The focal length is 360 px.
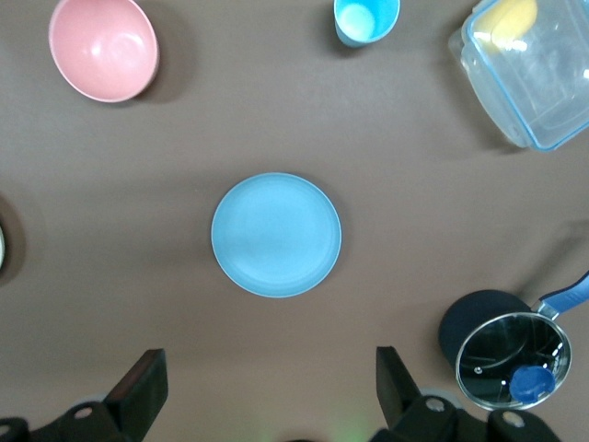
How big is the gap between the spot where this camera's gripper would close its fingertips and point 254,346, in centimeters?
49.0

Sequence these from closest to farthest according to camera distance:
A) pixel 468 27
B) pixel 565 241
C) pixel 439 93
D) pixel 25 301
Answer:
1. pixel 468 27
2. pixel 439 93
3. pixel 565 241
4. pixel 25 301

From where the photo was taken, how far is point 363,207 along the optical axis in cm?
55.7

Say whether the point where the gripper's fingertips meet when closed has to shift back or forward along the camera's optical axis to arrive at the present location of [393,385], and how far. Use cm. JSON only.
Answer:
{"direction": "back", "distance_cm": 4.3}

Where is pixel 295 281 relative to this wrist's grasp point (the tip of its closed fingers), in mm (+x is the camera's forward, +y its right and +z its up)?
(417, 9, -36)

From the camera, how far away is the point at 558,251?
56.9cm

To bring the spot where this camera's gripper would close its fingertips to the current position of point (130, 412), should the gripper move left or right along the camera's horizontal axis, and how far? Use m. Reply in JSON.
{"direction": "left", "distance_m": 0.044}

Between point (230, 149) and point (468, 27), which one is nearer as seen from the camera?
point (468, 27)

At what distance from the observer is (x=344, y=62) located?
1.652 ft

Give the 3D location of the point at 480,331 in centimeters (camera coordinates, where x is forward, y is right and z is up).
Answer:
(54.3, 28.3, -16.8)

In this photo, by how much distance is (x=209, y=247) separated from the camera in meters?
0.579

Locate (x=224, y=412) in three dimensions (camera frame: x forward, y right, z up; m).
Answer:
(0.659, -0.136, -0.355)

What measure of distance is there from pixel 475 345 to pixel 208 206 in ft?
1.545

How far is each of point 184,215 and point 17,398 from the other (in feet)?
1.598

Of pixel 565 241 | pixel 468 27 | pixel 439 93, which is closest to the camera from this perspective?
pixel 468 27

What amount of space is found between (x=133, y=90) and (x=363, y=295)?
1.537 ft

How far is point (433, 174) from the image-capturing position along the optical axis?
0.542 meters

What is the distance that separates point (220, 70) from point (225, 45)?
34 mm

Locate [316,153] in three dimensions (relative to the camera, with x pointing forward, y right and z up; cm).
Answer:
(53.7, 2.9, 10.4)

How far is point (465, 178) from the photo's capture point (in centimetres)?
54.2

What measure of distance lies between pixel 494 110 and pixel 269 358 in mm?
526

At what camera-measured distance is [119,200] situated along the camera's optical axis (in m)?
0.560

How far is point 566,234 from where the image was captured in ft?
1.842

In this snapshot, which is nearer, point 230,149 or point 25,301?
point 230,149

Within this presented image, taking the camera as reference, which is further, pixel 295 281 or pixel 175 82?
pixel 295 281

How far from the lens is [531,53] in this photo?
1.484 ft

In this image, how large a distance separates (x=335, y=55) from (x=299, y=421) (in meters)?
0.631
